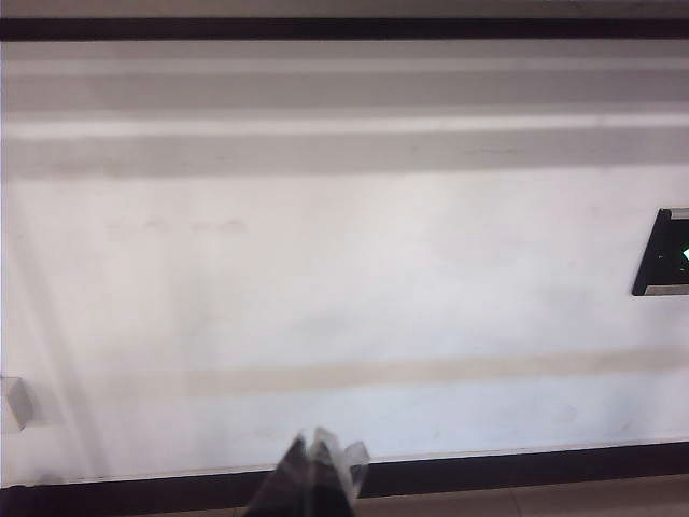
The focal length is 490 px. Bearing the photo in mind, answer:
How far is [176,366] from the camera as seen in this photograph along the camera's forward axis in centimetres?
63.3

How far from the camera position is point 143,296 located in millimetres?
582

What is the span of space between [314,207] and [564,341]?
39.2 cm

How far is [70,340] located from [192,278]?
0.602 ft

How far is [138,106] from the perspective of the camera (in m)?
0.482

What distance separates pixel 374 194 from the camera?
21.25 inches

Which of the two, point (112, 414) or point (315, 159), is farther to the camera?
point (112, 414)

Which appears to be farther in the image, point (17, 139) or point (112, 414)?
point (112, 414)

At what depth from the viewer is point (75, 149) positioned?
0.496 meters

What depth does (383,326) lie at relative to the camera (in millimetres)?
625

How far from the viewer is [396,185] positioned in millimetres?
537

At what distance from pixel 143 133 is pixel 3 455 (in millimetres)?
535

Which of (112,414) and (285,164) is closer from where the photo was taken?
(285,164)

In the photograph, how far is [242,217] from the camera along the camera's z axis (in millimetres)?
541

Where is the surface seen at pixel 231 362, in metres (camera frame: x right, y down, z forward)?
(-0.158, 0.133, 0.634)

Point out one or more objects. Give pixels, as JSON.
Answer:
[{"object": "dark skirting strip", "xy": [538, 466]}]

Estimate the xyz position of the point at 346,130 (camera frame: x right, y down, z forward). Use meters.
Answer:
(-0.008, -0.134, 0.507)

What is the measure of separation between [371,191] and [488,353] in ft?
0.949
